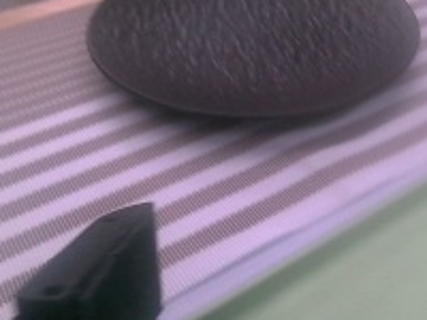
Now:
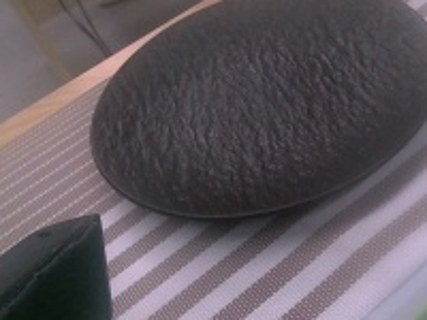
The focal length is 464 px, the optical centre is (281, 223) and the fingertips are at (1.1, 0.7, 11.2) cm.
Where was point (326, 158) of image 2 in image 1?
[306, 93]
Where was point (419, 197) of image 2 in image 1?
[375, 142]
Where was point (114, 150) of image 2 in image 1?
[108, 46]
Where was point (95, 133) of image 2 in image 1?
[92, 28]
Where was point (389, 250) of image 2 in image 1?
[346, 175]
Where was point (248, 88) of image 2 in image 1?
[243, 29]
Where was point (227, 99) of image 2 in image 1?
[222, 33]
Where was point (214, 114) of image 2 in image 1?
[208, 41]
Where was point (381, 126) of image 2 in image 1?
[358, 79]
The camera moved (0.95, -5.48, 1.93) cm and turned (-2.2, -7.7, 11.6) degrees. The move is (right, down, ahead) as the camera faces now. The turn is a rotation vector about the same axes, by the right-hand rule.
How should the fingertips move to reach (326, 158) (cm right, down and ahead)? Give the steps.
In image 1: (306, 93)
Lens distortion: small
Without the rotation = (306, 93) rotated by (2.2, 7.7, -11.6) degrees = (340, 63)
Shift in y = 63 - 158 = -95 px
Pixels from centre = 63 - 223 = -160 px
Depth = (focal length * move down - pixels from centre * move ahead) / shift = (464 * (-5.48) - (-160) * 1.93) / (-95) = (-2542.72 - (-308.8)) / (-95) = -2233.92 / (-95) = 23.5 cm
Right of the camera = (x - centre x) * depth / focal length = (326 - 281) * 23.5 / 464 = 2.3 cm
Down from the camera = (y - centre y) * depth / focal length = (158 - 223) * 23.5 / 464 = -3.3 cm
From the fingertips = (right, down, depth) - fingertips = (2.3, -3.3, 23.5) - (1.1, 0.7, 11.2) = (1.2, -4.0, 12.3) cm
Between the fingers? no
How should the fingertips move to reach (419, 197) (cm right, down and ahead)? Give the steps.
In image 1: (375, 142)
Lens distortion: small
Without the rotation = (375, 142) rotated by (2.2, 7.7, -11.6) degrees = (422, 96)
Shift in y = 96 - 197 = -101 px
Pixels from centre = 96 - 223 = -127 px
Depth = (focal length * move down - pixels from centre * move ahead) / shift = (464 * (-5.48) - (-127) * 1.93) / (-101) = (-2542.72 - (-245.11)) / (-101) = -2297.61 / (-101) = 22.7 cm
Right of the camera = (x - centre x) * depth / focal length = (419 - 281) * 22.7 / 464 = 6.8 cm
Down from the camera = (y - centre y) * depth / focal length = (197 - 223) * 22.7 / 464 = -1.3 cm
From the fingertips = (right, down, depth) - fingertips = (6.8, -1.3, 22.7) - (1.1, 0.7, 11.2) = (5.7, -2.0, 11.5) cm
Between the fingers? no
